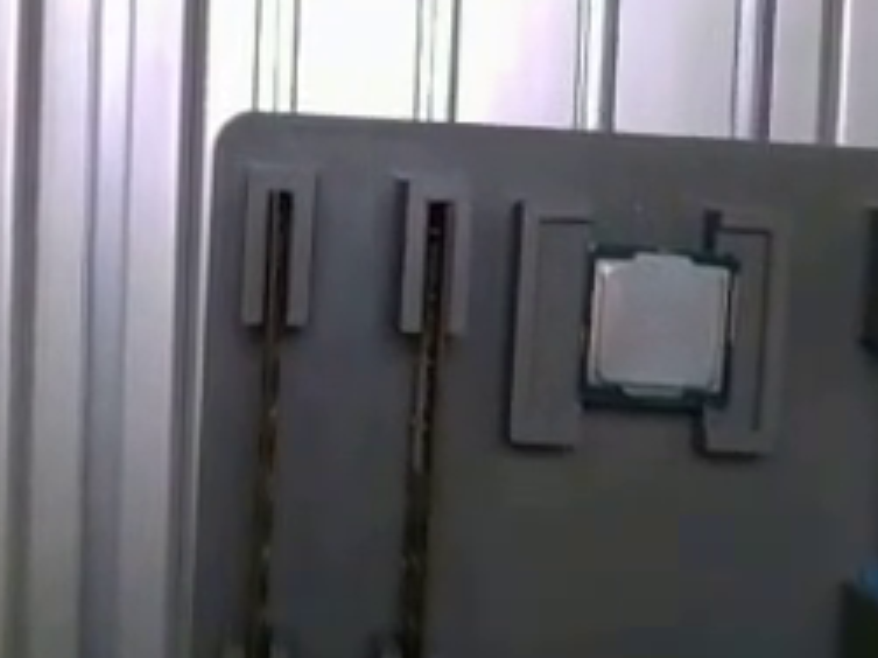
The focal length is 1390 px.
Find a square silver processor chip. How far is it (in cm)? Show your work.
Location: (659, 344)
Edge pixels: (652, 404), (665, 254)
Apparent size = √((665 - 652)² + (404 - 254)²) = 151 px
Physical size ≈ 3.5 cm
Depth = focal length · physical size / apparent size = 1390 · 3.5 / 151 = 32.2 cm
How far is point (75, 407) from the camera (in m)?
0.336
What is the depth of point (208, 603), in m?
0.333
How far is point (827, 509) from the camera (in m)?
0.338
